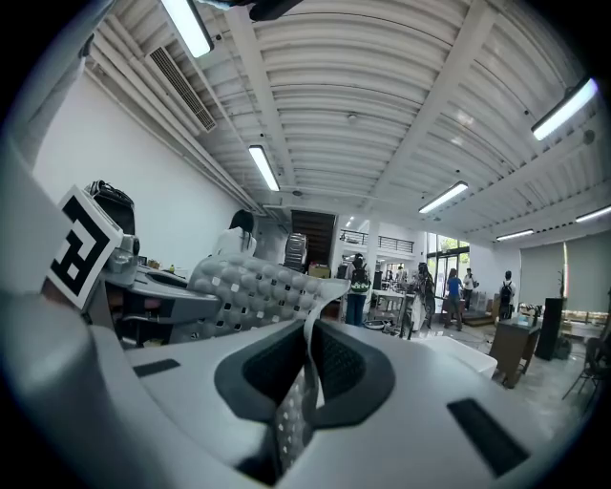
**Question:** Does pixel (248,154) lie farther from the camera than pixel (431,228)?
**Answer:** No

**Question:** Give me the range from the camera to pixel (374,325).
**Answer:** 277 centimeters

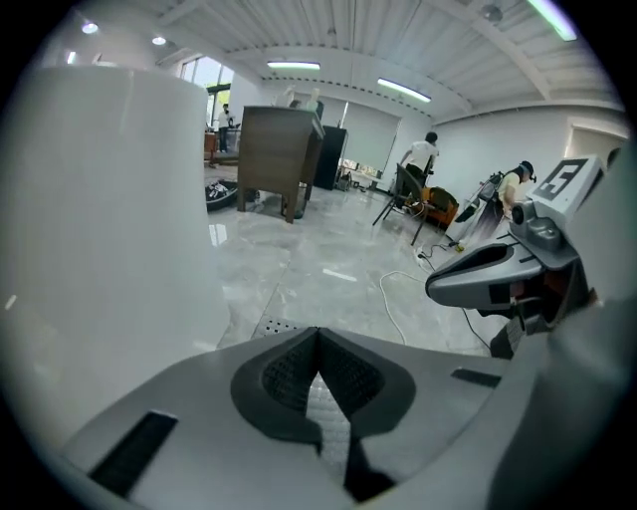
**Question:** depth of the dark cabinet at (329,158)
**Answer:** 225 centimeters

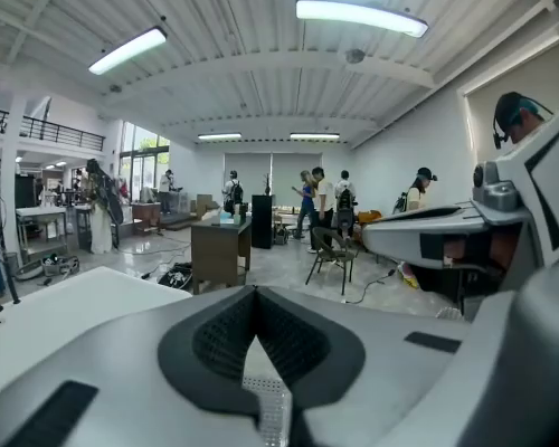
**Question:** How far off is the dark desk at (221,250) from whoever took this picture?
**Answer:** 147 centimeters

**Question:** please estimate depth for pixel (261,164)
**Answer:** 469 centimeters

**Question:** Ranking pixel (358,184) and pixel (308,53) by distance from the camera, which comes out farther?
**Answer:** Pixel (358,184)

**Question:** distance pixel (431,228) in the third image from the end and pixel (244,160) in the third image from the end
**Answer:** 496 centimeters

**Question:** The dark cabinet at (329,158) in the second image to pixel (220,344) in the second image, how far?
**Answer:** 273 centimeters

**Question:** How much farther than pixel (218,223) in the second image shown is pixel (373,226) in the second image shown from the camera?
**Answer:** 59 centimeters

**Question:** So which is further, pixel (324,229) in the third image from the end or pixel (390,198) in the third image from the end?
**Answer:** Pixel (324,229) in the third image from the end

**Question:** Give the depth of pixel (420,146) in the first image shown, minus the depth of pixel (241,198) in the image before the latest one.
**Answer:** 36 centimeters

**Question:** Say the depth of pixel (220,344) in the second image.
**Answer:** 37 centimeters

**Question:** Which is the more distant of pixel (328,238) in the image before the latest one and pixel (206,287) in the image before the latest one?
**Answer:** Pixel (328,238) in the image before the latest one

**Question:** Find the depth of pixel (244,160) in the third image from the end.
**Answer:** 233 centimeters

